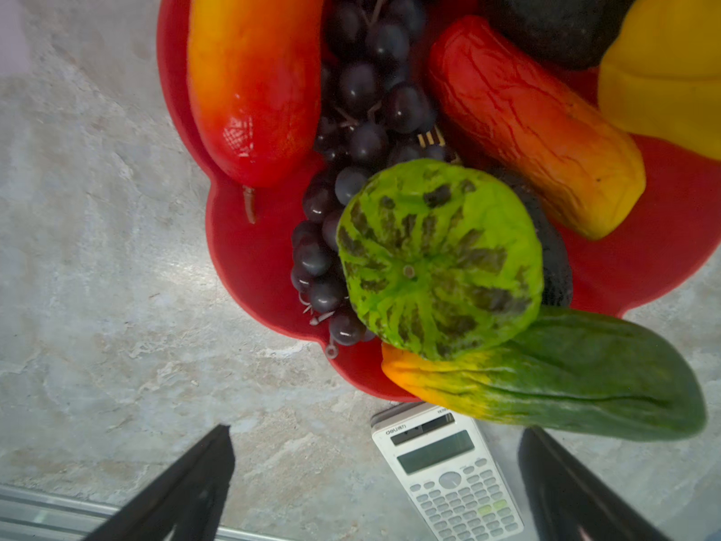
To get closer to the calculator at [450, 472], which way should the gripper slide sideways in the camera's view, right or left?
right
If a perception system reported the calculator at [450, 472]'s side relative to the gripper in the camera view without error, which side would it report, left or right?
right
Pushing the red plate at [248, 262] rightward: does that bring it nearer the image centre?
yes
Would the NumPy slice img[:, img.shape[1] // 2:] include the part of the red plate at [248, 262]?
no
